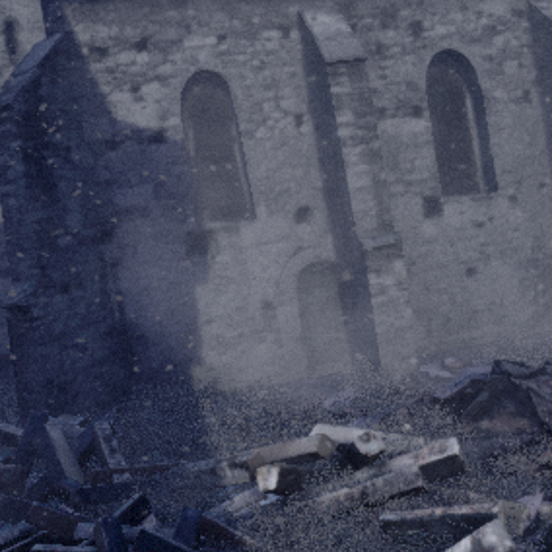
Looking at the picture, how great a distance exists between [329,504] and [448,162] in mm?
7763

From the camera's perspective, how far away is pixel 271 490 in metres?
5.55

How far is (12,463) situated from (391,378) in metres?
4.92

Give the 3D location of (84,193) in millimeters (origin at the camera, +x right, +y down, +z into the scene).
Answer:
(-3012, -1337, 9813)

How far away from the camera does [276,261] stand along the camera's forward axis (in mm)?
10585

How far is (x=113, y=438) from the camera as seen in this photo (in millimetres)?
7254

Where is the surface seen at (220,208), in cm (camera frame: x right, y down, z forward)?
(-95, -119, 1071)

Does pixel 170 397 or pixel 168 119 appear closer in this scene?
pixel 170 397

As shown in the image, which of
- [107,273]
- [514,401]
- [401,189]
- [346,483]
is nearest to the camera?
[346,483]

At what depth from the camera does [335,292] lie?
424 inches

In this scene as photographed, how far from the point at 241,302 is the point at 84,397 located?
113 inches

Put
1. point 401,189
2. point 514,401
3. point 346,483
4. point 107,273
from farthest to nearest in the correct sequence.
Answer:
1. point 401,189
2. point 107,273
3. point 514,401
4. point 346,483

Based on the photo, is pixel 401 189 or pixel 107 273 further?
pixel 401 189

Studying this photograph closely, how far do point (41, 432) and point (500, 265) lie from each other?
802 centimetres

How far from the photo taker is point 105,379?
992cm

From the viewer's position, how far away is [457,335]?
1117 cm

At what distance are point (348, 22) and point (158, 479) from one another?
26.4 ft

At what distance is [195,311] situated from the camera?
10.4m

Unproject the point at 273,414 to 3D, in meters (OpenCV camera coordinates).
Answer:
(-0.03, 1.81, 8.40)

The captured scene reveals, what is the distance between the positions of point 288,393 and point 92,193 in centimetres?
442

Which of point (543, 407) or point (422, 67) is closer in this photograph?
point (543, 407)

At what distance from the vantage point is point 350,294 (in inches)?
412

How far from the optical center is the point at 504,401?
6.39m
